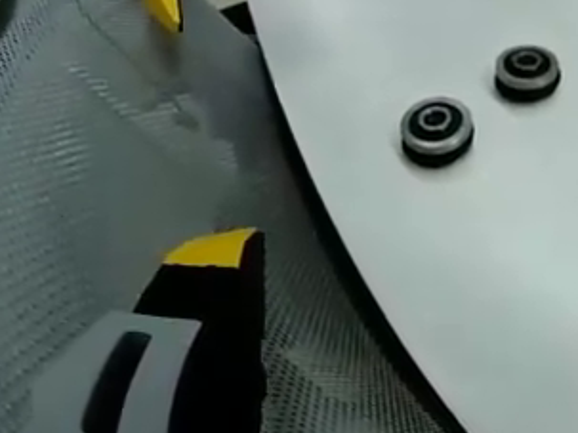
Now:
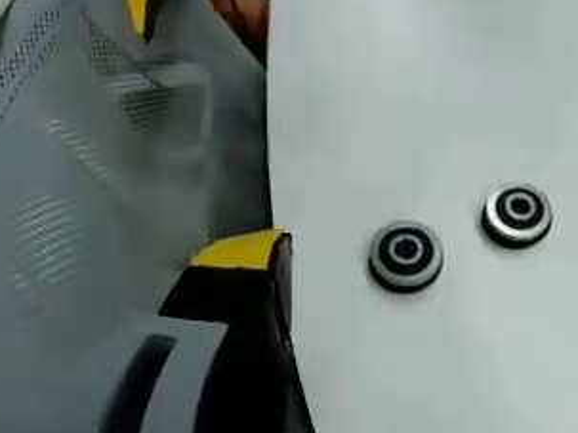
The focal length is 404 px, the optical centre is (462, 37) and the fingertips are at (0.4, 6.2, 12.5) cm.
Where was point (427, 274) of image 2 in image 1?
[460, 136]
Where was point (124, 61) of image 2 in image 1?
[137, 34]
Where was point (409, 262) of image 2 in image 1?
[440, 128]
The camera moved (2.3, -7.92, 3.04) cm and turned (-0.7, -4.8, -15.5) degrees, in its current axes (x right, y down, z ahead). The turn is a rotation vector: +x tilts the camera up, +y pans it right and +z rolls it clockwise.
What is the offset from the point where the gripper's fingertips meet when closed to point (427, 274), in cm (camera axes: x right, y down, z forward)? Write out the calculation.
Match in image 1: (460, 136)
Lens distortion: too large to triangulate
Depth ~ 19.4 cm
Right of the camera ~ -1.9 cm
Down from the camera ~ 13.0 cm
Offset = (right, down, depth) - fingertips = (-1.9, 13.0, 19.4) - (0.4, 6.2, 12.5) = (-2.3, 6.8, 6.9) cm
Between the fingers? no
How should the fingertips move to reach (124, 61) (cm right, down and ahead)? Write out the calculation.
Match in image 1: (137, 34)
Lens distortion: too large to triangulate
Depth ~ 17.7 cm
Right of the camera ~ -20.0 cm
Down from the camera ~ 1.4 cm
Offset = (right, down, depth) - fingertips = (-20.0, 1.4, 17.7) - (0.4, 6.2, 12.5) = (-20.4, -4.8, 5.2) cm
Between the fingers? no
